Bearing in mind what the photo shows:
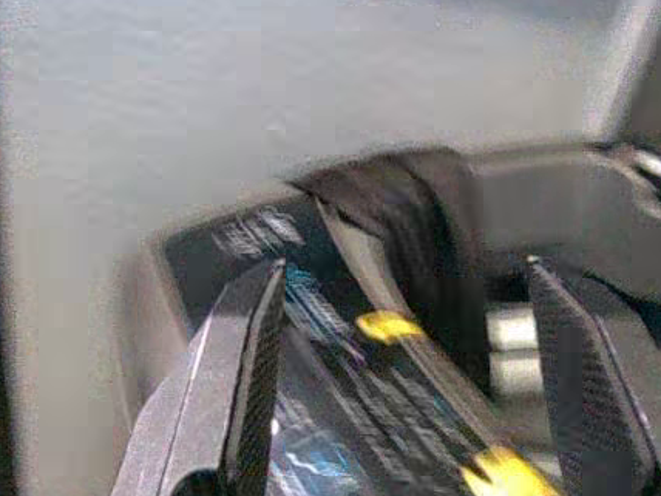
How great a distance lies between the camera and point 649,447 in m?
0.072

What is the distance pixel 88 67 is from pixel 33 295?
0.626 feet

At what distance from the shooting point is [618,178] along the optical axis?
467 mm

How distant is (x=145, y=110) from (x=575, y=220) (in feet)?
1.111

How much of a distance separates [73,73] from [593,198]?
0.393m

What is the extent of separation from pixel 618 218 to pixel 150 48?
1.216ft

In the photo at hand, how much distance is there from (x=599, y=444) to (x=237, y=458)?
1.82 inches

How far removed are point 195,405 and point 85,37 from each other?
422 mm

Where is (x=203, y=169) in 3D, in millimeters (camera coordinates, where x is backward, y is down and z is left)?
(-522, -66, 107)

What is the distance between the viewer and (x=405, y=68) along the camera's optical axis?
0.562 meters

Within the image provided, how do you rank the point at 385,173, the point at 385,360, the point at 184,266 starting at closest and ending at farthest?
the point at 385,360, the point at 184,266, the point at 385,173

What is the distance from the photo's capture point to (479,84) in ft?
2.003

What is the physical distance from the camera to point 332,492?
209 millimetres

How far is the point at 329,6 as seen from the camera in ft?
1.640

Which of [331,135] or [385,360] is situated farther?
[331,135]

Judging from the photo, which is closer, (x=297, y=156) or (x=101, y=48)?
(x=101, y=48)

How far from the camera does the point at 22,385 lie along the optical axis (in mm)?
546

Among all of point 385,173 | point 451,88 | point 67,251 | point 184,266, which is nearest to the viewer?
point 184,266

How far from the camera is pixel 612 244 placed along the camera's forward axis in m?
0.480

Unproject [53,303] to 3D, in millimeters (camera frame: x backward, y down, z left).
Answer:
(-520, 45, 227)

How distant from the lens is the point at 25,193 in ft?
1.535

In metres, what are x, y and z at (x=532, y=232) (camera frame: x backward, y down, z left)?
(-0.468, -0.012, -0.148)

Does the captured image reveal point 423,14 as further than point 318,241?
Yes
